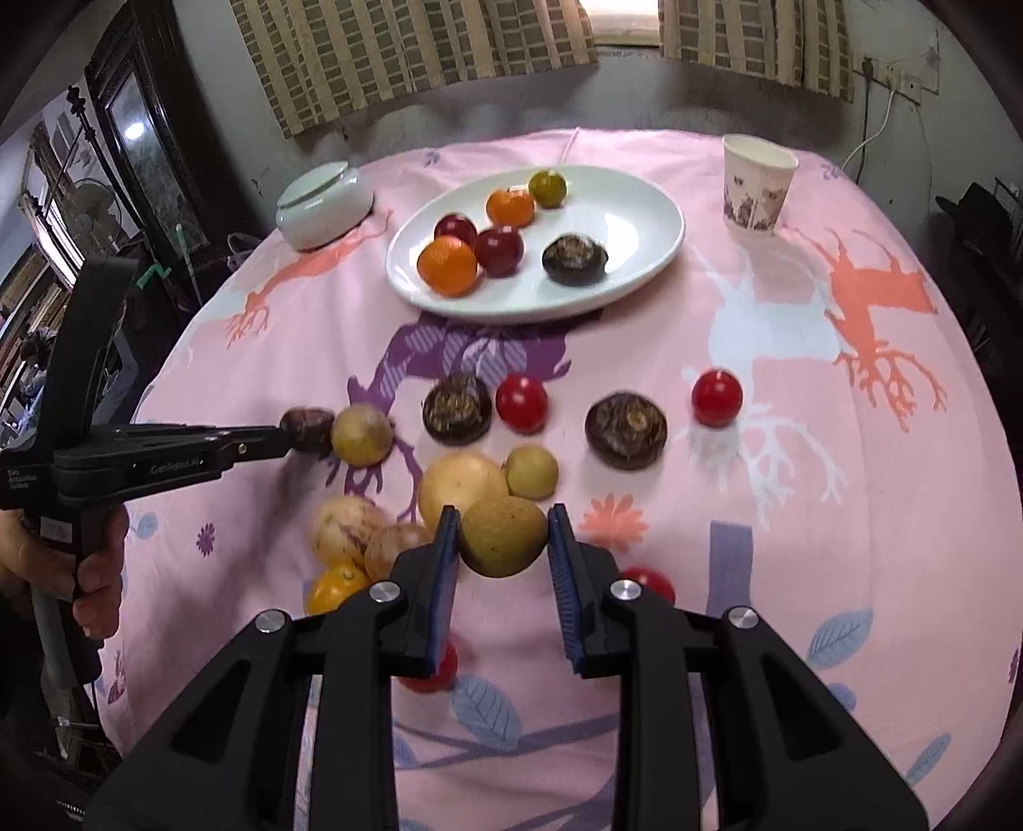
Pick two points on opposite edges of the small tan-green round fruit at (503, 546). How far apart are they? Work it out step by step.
True size ≈ 2.5 cm
Opposite edges: (503, 495), (503, 578)
Apparent size = 578 - 495 = 83 px
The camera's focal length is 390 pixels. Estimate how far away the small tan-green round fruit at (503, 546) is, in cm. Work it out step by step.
Depth = focal length · true size / apparent size = 390 · 2.5 / 83 = 11.7 cm
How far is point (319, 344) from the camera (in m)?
0.315
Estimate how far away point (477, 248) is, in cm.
28.7
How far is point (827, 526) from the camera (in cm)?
15.0
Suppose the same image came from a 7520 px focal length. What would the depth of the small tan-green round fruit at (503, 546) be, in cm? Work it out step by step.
Depth = focal length · true size / apparent size = 7520 · 2.5 / 83 = 226.5 cm
